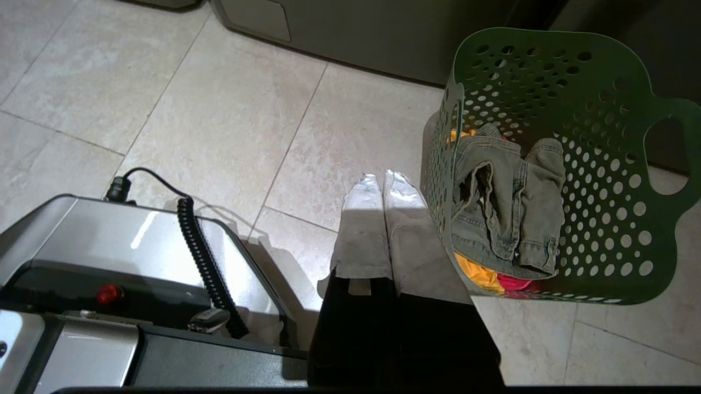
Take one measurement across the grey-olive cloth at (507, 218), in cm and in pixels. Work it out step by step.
Physical size ≈ 25.0 cm
Endpoints: (505, 274), (511, 142)
Size in the image = √((511 − 505)² + (274 − 142)²) = 132 px
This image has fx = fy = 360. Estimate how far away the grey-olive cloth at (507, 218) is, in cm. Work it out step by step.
Depth = focal length × physical size / size in the image = 360 × 25.0 / 132 = 68.2 cm
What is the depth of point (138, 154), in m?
0.802
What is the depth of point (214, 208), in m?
0.764
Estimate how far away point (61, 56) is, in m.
0.881
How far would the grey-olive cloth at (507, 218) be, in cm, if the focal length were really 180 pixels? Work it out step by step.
Depth = focal length × physical size / size in the image = 180 × 25.0 / 132 = 34.1 cm
